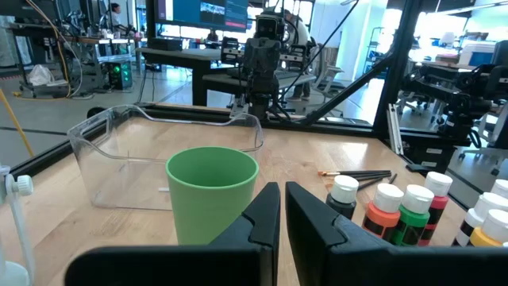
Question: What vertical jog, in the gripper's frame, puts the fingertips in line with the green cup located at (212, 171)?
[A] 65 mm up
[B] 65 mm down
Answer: B

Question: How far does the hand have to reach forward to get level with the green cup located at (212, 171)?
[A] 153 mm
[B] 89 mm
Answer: A

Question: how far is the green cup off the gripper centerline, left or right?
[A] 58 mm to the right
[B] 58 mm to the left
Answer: B

